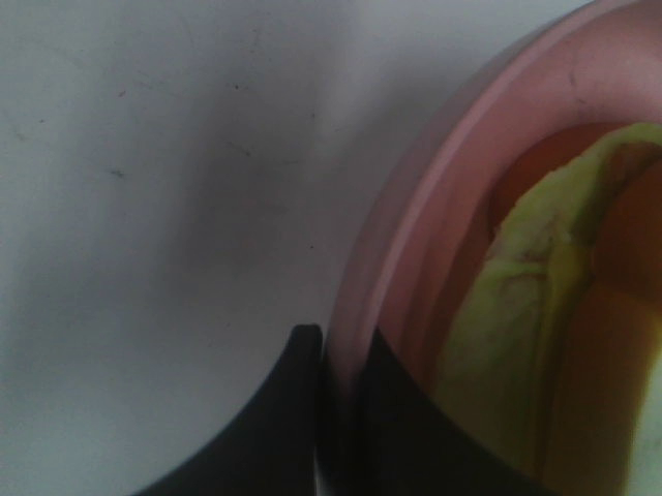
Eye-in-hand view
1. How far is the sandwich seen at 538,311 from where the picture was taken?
122mm
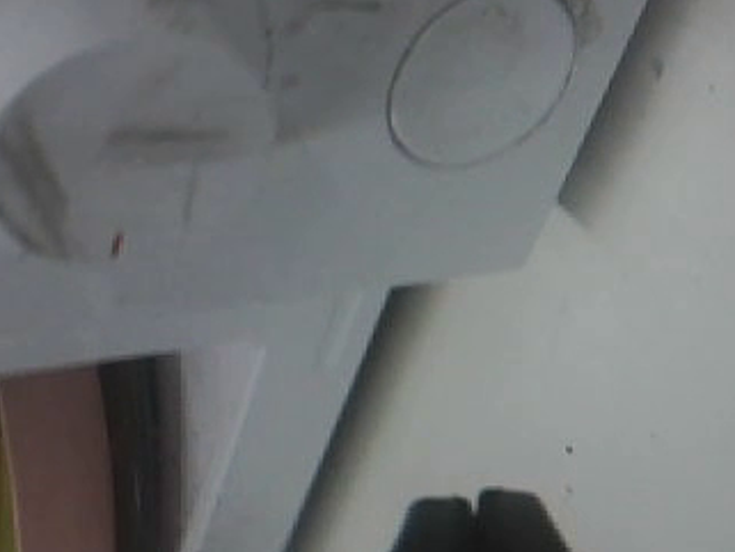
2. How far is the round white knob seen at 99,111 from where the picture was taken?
134mm
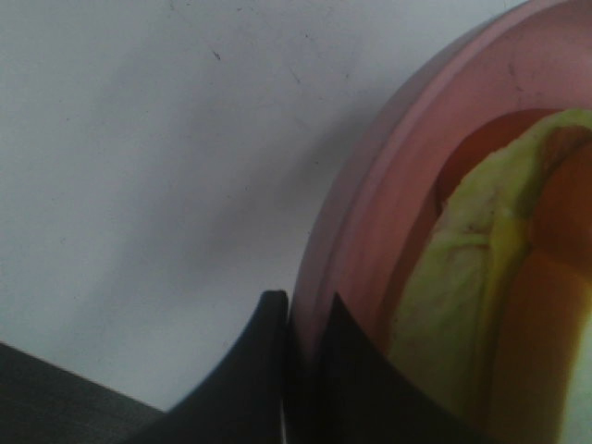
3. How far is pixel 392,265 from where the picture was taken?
130mm
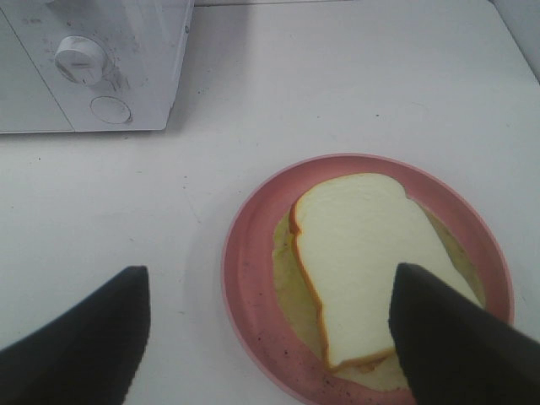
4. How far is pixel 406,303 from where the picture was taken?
110mm
